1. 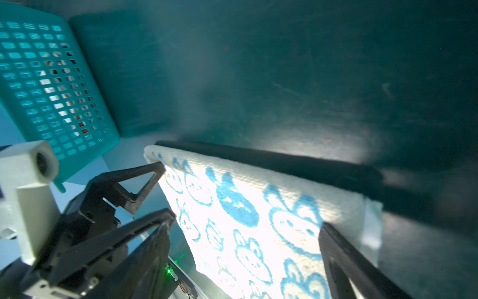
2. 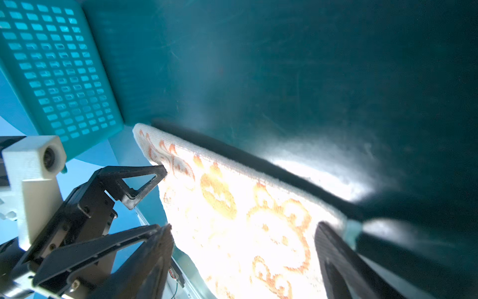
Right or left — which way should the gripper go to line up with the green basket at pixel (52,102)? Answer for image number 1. left
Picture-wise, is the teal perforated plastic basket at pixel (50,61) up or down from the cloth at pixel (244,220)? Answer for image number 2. up
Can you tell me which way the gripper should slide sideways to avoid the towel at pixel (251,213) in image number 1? left
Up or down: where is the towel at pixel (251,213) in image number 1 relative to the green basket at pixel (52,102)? down
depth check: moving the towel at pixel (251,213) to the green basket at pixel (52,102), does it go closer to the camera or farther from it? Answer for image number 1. farther
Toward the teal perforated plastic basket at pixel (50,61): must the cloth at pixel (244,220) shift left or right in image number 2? left
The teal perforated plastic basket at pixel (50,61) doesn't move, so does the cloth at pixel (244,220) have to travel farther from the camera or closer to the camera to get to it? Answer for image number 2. farther
